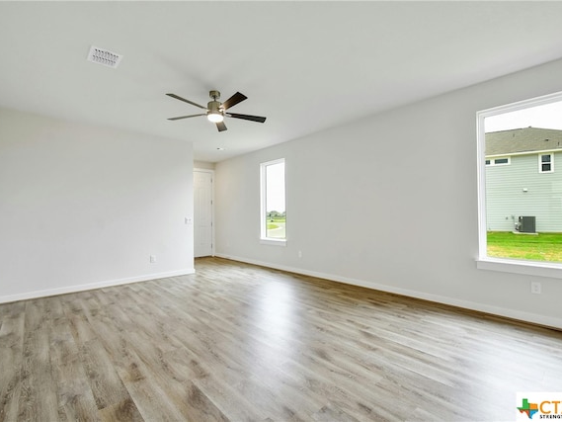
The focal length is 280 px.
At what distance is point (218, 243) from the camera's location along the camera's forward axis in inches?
313

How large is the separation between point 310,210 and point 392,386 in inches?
147

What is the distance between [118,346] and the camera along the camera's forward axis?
8.48ft

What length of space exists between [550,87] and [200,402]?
416cm

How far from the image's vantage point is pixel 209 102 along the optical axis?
335cm

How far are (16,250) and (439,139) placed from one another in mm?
5923

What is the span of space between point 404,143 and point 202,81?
2762 mm

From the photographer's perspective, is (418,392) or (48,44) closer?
(418,392)

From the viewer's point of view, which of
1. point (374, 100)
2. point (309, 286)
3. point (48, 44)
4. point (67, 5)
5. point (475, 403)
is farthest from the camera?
point (309, 286)

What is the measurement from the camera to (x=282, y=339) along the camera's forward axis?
8.64 feet

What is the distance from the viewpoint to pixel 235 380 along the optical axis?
1.99 metres

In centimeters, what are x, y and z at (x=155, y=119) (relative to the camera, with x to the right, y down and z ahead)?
(-193, -141, 442)

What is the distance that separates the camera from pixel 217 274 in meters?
5.62

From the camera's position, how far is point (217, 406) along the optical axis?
1733 mm

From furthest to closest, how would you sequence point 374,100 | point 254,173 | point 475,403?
point 254,173 > point 374,100 > point 475,403

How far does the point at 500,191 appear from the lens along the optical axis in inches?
127

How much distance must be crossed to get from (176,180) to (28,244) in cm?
239

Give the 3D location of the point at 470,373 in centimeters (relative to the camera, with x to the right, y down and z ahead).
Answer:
(137, 117, 201)

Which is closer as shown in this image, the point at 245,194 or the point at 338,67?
the point at 338,67

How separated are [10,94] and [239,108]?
273 centimetres

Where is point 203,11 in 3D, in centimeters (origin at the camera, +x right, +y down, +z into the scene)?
(-56, -146, 209)

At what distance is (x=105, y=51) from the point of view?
2.61 metres

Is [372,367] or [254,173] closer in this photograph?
[372,367]
